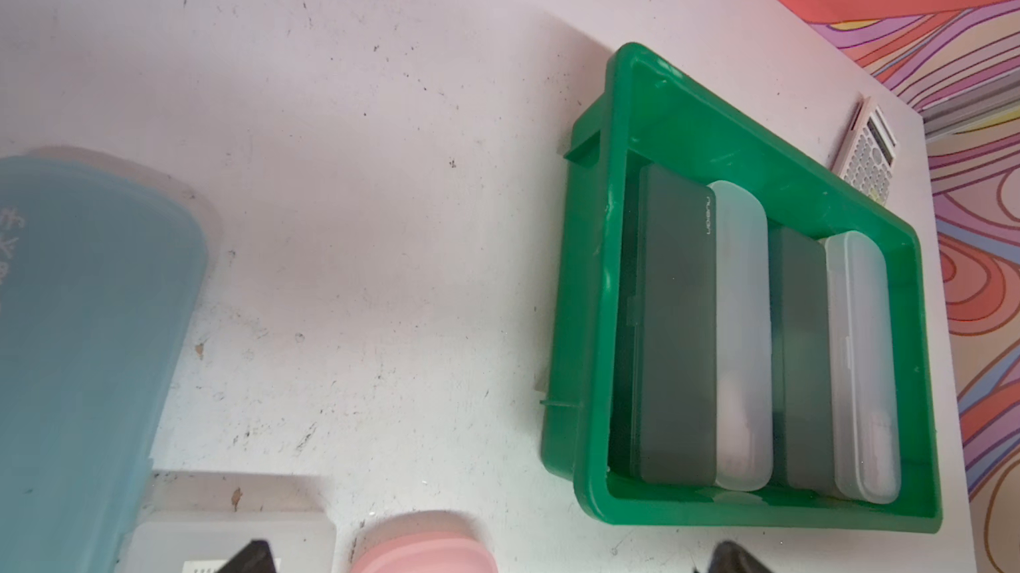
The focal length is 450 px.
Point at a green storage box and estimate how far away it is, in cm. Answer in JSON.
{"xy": [656, 121], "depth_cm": 30.3}
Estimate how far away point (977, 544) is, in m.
0.57
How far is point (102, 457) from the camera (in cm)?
16.1
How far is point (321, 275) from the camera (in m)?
0.22
